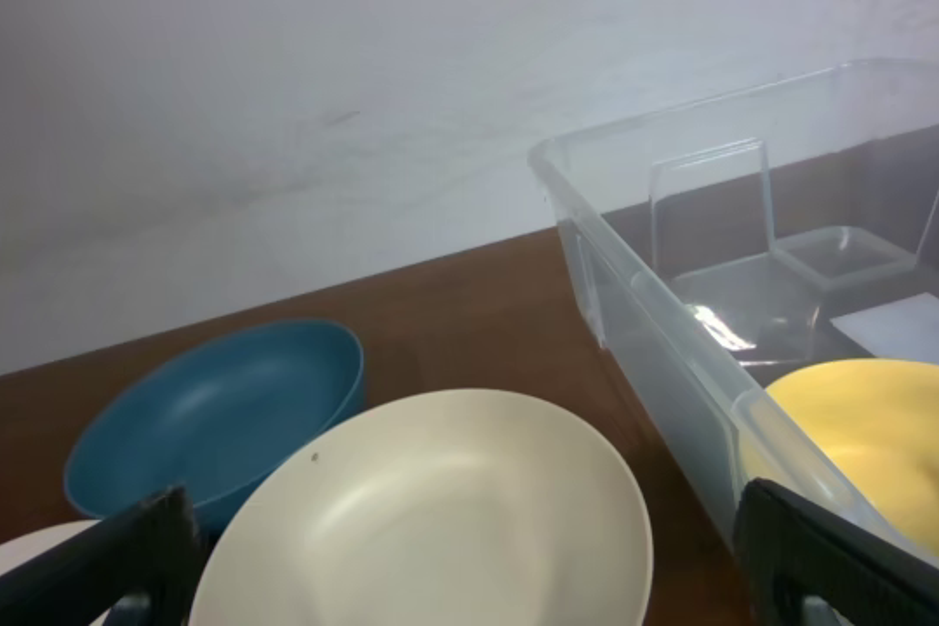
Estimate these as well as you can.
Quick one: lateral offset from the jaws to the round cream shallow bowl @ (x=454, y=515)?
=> 10mm to the left.
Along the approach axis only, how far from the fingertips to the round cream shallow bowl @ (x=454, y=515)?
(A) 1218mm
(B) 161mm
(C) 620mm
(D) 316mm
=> B
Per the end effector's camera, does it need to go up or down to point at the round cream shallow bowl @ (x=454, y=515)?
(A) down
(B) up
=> A
